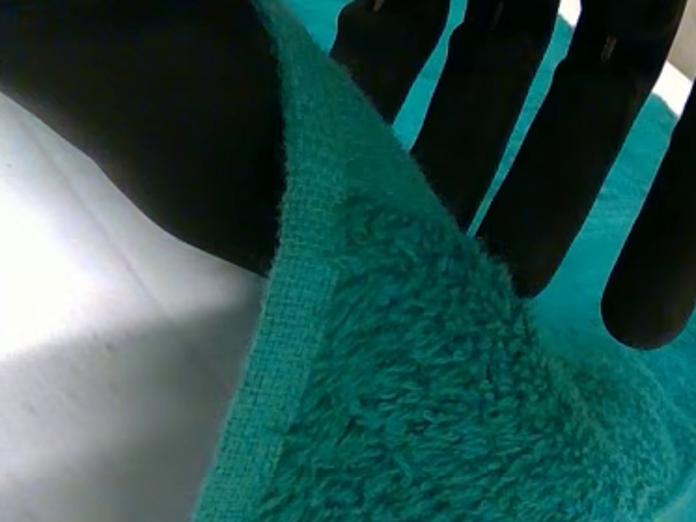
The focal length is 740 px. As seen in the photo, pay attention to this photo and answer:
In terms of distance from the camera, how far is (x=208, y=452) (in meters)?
0.125

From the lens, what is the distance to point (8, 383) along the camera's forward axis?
120mm

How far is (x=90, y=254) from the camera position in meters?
0.143

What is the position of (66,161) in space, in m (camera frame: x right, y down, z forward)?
(-0.057, -0.020, 0.156)

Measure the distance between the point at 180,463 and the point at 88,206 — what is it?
0.057m

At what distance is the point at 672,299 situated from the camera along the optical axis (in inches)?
4.74

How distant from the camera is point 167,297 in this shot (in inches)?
5.62

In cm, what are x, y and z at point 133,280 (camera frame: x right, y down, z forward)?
(-4.0, 0.4, 14.2)

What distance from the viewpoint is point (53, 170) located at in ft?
0.503

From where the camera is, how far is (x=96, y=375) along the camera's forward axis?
0.127m

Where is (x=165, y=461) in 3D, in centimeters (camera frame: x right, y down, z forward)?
(-3.0, 3.3, 12.1)

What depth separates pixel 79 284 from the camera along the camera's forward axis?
138mm

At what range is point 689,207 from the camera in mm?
118
